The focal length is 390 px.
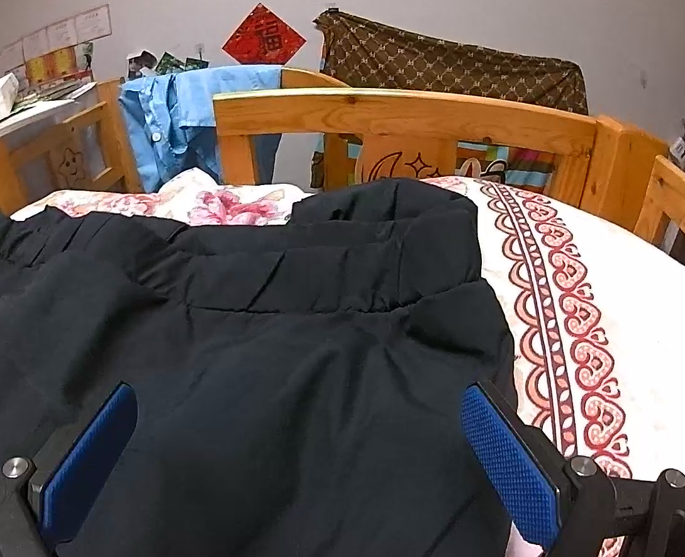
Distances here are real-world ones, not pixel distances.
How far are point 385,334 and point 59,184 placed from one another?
0.916 meters

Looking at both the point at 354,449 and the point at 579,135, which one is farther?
the point at 579,135

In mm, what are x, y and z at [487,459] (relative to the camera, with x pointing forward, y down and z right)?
(96, 51, 42)

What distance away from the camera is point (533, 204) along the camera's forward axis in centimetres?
28.3

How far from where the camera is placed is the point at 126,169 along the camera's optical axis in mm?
960

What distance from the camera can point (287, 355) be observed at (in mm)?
181

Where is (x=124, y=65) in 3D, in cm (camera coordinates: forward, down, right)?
(184.9, -132.5, -130.8)

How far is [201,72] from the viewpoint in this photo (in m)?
0.789

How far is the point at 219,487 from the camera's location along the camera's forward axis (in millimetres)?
126

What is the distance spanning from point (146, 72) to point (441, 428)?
96.79 inches

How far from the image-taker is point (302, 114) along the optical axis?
0.453m

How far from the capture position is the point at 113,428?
87mm

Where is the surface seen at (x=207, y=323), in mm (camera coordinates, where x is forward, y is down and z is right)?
(208, 26, -76)

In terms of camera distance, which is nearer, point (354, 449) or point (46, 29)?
point (354, 449)

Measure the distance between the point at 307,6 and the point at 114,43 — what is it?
1.224 m

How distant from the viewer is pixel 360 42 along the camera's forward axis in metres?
1.735

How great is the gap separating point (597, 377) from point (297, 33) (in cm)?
208.0

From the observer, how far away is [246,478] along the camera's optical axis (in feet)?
0.431

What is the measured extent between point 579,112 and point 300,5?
1604 mm

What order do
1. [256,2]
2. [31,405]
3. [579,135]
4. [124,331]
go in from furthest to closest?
1. [256,2]
2. [579,135]
3. [124,331]
4. [31,405]

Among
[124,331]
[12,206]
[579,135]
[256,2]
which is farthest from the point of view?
[256,2]

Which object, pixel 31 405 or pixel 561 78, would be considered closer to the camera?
pixel 31 405

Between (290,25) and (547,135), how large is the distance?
5.891 ft
